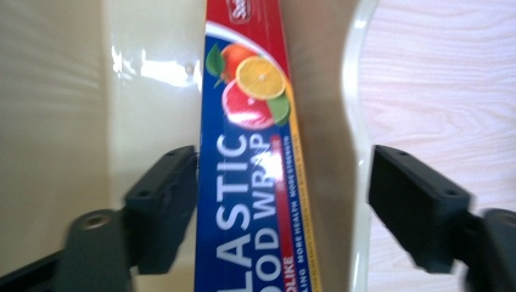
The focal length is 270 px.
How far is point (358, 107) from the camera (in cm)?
12.6
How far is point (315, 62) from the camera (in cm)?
15.2
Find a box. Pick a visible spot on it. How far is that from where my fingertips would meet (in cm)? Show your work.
Where the fingertips would meet: pixel (280, 163), depth ~ 11.4 cm
Box: pixel (244, 183), depth ~ 12.2 cm
Ahead = object depth - fingertip depth = 12.2 - 11.4 = 0.8 cm
Right of the fingertips ~ -1.6 cm
Down from the fingertips ~ 1.0 cm
Total distance = sqrt(ahead**2 + right**2 + down**2) = sqrt(0.8**2 + (-1.6)**2 + 1.0**2) = 2.0 cm
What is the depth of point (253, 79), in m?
0.150
